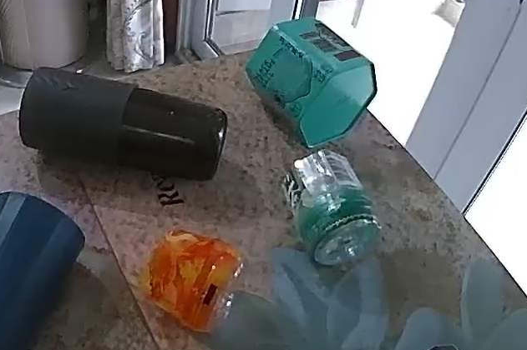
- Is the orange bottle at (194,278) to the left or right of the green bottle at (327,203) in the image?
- Left
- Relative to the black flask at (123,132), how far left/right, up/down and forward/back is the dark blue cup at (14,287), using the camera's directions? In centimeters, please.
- 5.8 cm to the left, 11.3 cm down, 9.3 cm back
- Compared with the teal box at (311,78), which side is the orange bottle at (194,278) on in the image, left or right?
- Left
